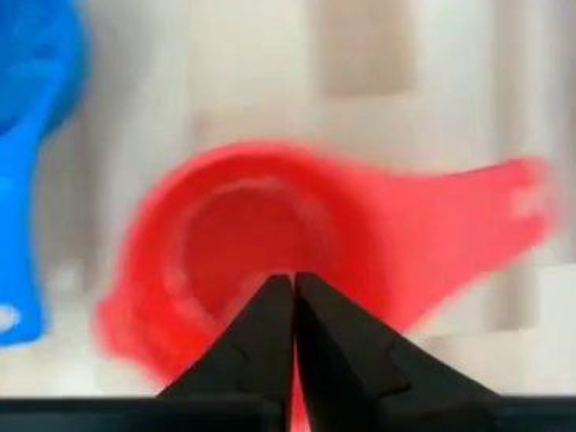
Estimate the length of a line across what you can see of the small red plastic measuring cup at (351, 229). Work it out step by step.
Actual span ≈ 14.2 cm
Edges: (116, 282), (546, 187)
Span in the image = √((546 − 116)² + (282 − 187)²) = 440 px
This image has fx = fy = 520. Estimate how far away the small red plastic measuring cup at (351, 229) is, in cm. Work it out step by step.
Distance from the camera = focal length × actual span / span in the image = 520 × 14.2 / 440 = 16.8 cm
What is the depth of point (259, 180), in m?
0.172
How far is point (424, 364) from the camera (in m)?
0.066
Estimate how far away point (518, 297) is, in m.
0.212
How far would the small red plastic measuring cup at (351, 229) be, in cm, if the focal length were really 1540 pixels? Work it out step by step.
Distance from the camera = focal length × actual span / span in the image = 1540 × 14.2 / 440 = 49.7 cm
